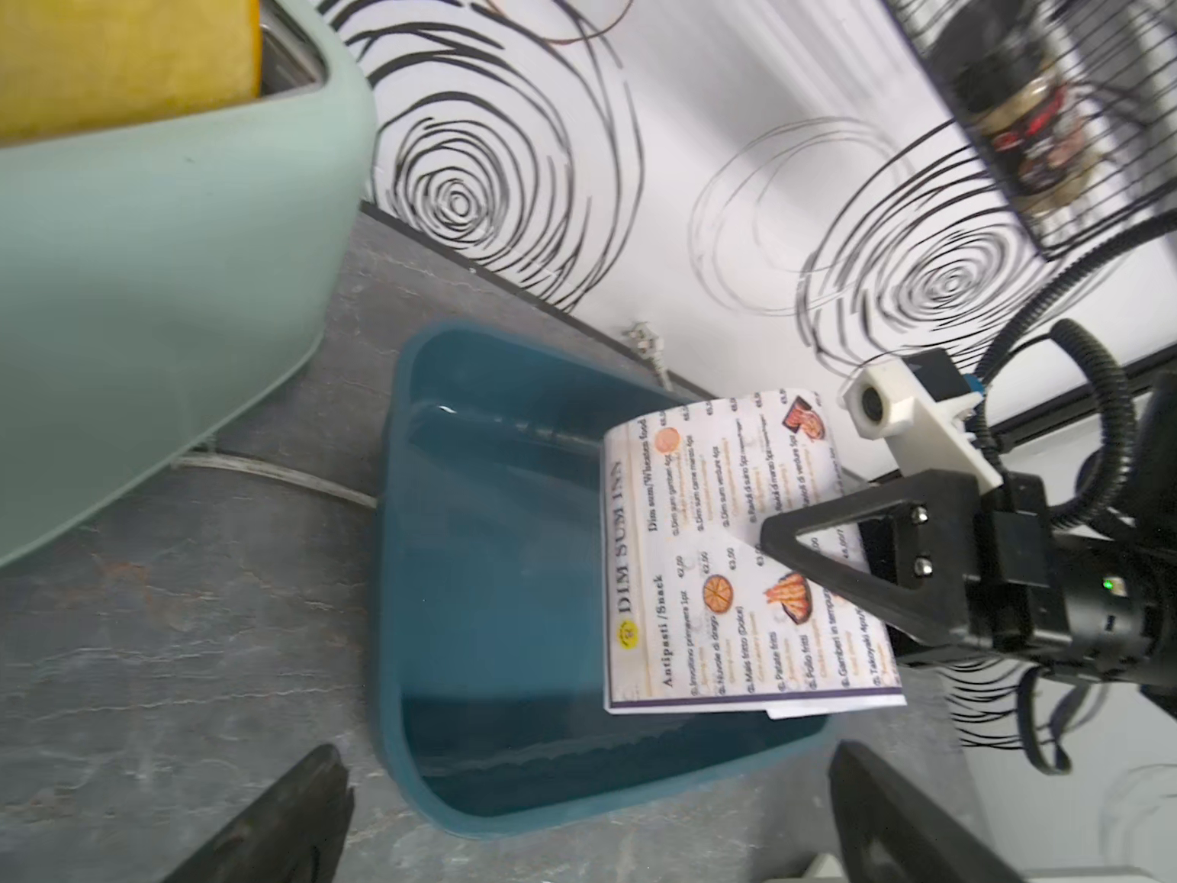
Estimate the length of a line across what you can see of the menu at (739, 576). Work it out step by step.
True size ~ 14.0 cm
Edges: (720, 400), (755, 709)
Size in pixels = sqrt((755 - 720)**2 + (709 - 400)**2) = 311 px
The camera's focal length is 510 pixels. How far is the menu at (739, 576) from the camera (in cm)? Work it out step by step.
Distance = focal length * true size / size in pixels = 510 * 14.0 / 311 = 23.0 cm
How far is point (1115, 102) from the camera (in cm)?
39.2
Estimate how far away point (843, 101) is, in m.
0.40
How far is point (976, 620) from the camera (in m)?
0.20
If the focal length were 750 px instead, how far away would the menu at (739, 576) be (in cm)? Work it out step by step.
Distance = focal length * true size / size in pixels = 750 * 14.0 / 311 = 33.8 cm
